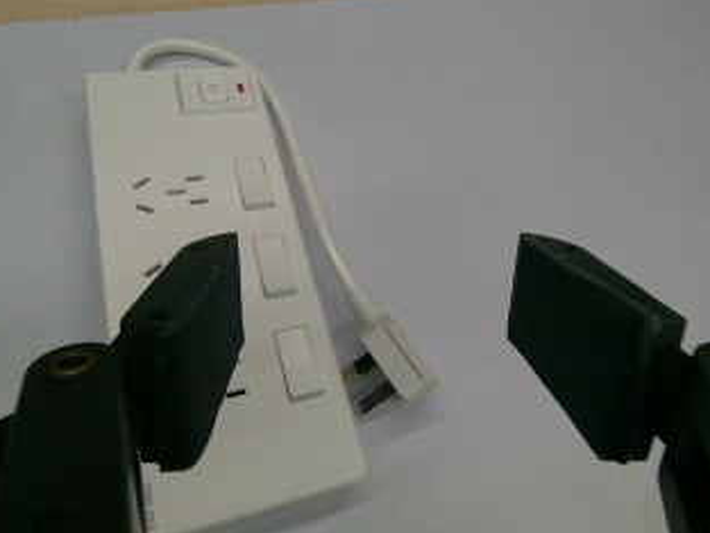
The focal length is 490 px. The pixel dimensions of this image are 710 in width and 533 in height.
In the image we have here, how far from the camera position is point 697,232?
318 mm

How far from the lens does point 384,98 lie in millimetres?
307

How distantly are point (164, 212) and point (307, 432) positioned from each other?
112 mm

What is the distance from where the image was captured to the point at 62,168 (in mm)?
238

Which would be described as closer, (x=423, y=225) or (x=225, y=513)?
(x=225, y=513)

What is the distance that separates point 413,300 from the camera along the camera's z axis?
24.9 centimetres

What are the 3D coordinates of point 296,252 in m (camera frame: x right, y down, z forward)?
(-0.026, -0.006, 0.220)

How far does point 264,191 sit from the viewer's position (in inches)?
8.97

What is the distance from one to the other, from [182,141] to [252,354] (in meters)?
0.110

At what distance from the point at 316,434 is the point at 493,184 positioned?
0.184 metres

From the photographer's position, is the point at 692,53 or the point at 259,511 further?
the point at 692,53

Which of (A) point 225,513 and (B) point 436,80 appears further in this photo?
(B) point 436,80

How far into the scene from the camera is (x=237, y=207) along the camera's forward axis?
223 mm

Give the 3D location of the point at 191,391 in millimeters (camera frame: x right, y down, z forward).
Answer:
(-25, 19, 75)

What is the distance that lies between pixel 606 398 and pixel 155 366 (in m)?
0.070

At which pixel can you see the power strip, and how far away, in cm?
(207,216), 21.8 cm

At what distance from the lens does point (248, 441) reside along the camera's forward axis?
0.595ft

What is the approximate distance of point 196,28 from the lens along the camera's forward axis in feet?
0.982
